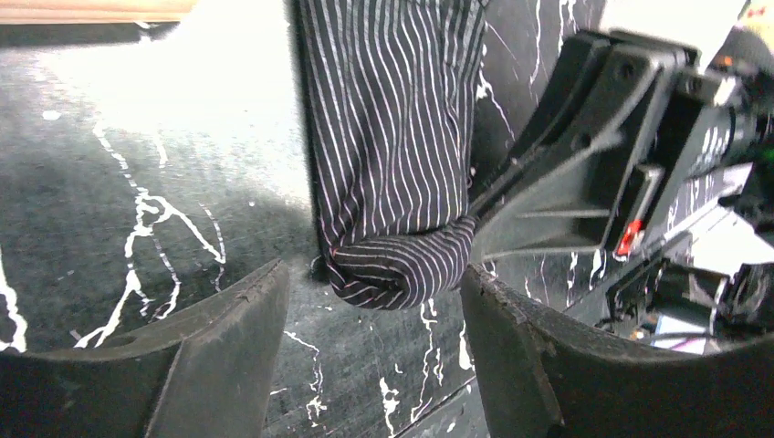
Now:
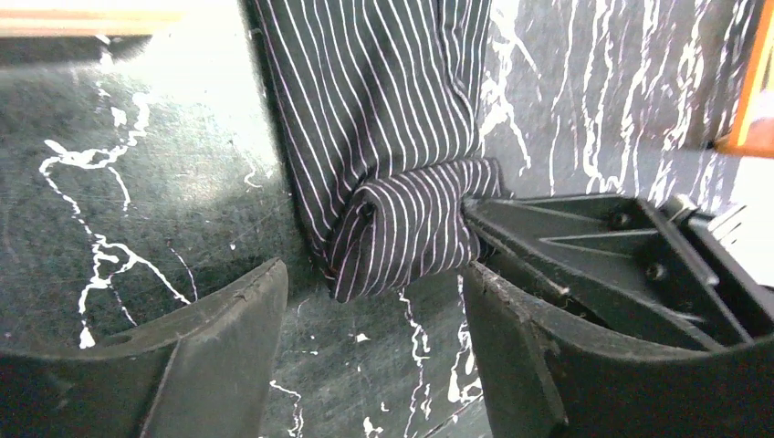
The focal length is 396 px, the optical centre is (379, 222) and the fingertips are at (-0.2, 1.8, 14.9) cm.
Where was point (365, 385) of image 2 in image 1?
[378, 344]
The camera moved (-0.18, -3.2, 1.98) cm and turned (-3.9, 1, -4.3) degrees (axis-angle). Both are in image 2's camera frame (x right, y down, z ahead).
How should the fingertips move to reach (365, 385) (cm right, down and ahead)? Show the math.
Match in image 1: (378, 344)
Lens distortion: small
Without the rotation = (378, 344) rotated by (3.9, -1, 4.3) degrees = (363, 314)
Disparity in y = 314 - 385 = -71 px
Pixels from centre = 314 - 222 = 92 px
Depth = (focal length * move down - pixels from centre * move ahead) / disparity = (396 * (-3.2) - 92 * 1.98) / (-71) = (-1267.2 - 182.16) / (-71) = -1449.36 / (-71) = 20.4 cm
Right of the camera = (x - centre x) * depth / focal length = (365 - 379) * 20.4 / 396 = -0.7 cm
Down from the camera = (y - centre y) * depth / focal length = (385 - 222) * 20.4 / 396 = 8.4 cm
Offset = (right, down, depth) - fingertips = (-0.7, 8.4, 20.4) - (-0.2, 1.8, 14.9) = (-0.5, 6.6, 5.5) cm
Between the fingers? no
